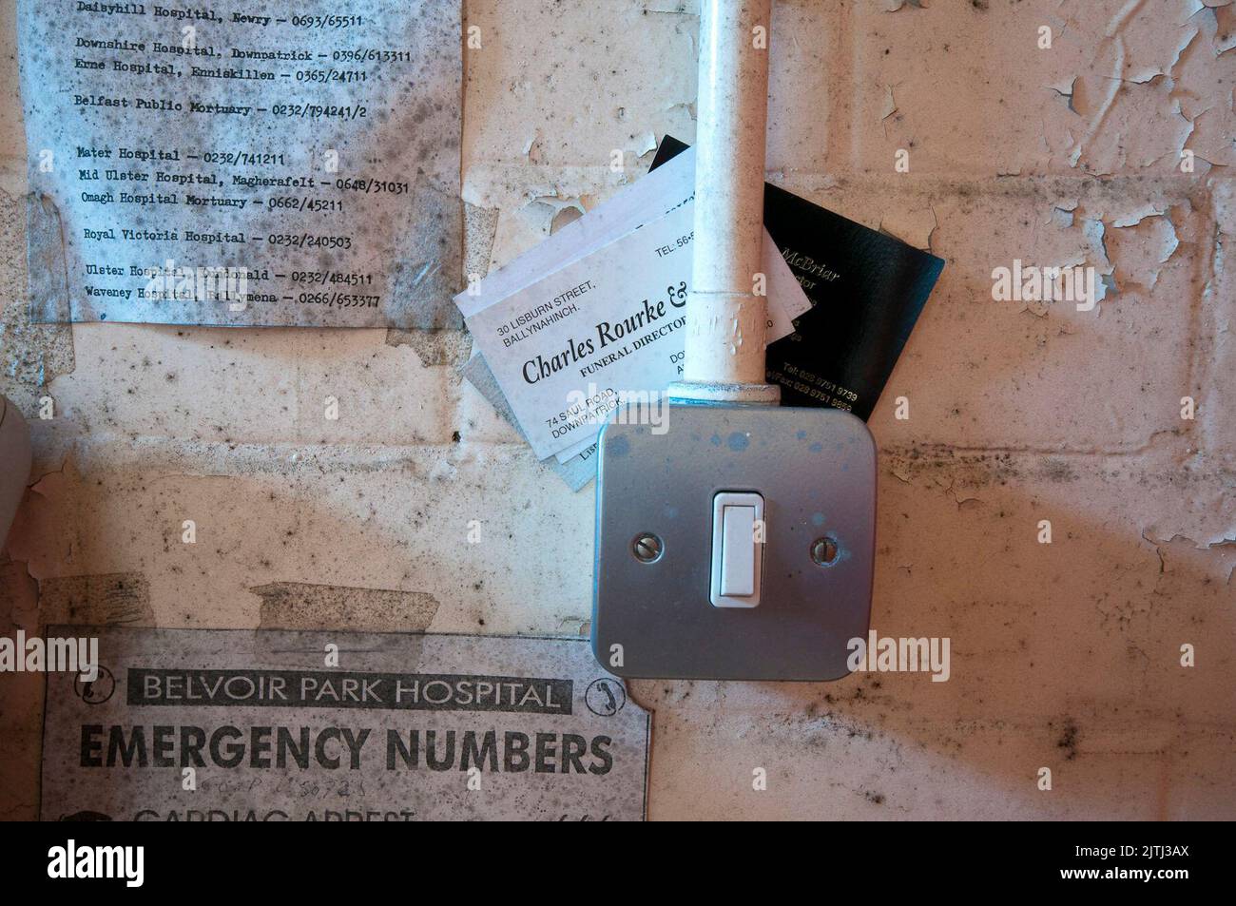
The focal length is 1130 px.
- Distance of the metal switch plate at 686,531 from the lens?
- Roughly 0.33 m.
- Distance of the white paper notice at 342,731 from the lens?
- Roughly 0.37 m.
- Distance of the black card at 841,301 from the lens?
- Roughly 0.37 m.
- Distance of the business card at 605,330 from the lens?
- Roughly 0.37 m.
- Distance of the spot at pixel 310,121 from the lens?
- Roughly 0.36 m.
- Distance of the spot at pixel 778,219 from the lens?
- Roughly 0.36 m.
